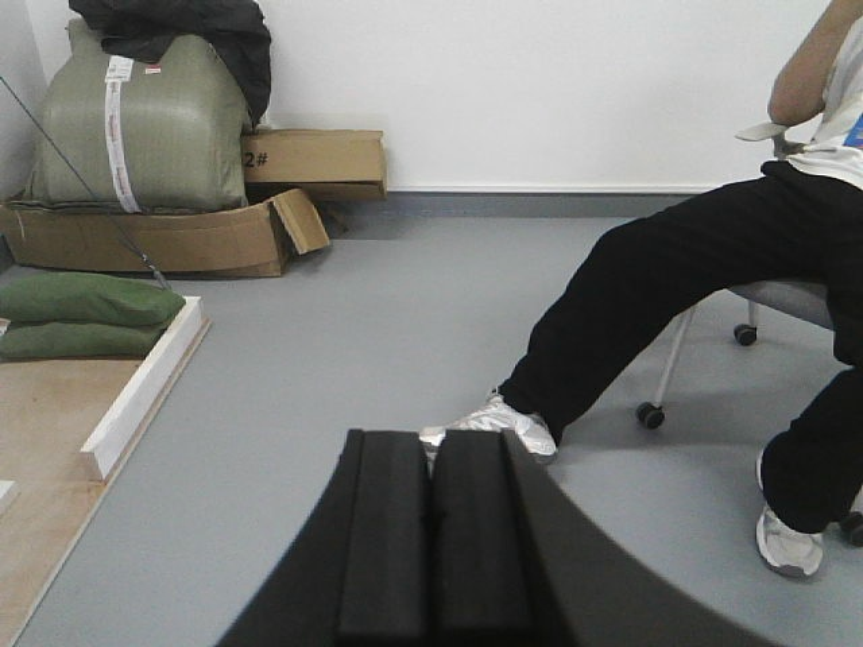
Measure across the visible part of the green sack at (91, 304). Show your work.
Real span ~ 12.4 cm
Opposite edges: (91, 322), (92, 274)
Apparent span = sqrt((92 - 91)**2 + (322 - 274)**2) = 48 px
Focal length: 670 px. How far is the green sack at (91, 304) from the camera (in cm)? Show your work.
Depth = focal length * real span / apparent span = 670 * 12.4 / 48 = 173.1 cm
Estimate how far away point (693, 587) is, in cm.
115.9
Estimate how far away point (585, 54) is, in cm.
231.6
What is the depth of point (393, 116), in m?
2.46
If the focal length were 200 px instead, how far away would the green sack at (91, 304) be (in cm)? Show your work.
Depth = focal length * real span / apparent span = 200 * 12.4 / 48 = 51.7 cm
